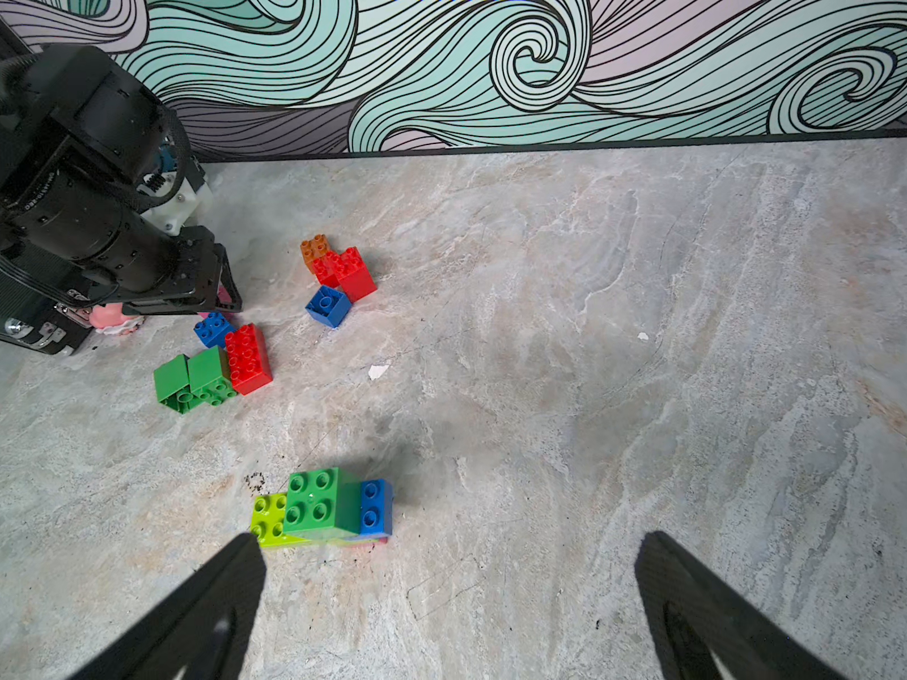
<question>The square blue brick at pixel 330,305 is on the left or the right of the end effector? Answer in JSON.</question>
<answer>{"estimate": "left"}</answer>
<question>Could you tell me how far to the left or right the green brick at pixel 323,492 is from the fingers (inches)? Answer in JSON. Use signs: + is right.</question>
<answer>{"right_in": -2.8}</answer>
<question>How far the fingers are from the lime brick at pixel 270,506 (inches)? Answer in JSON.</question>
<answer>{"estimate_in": 8.5}</answer>
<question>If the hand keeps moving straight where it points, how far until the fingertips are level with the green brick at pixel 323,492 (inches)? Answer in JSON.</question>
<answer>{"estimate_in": 4.1}</answer>
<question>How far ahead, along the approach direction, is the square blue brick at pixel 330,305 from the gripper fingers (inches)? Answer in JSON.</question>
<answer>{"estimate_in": 11.9}</answer>
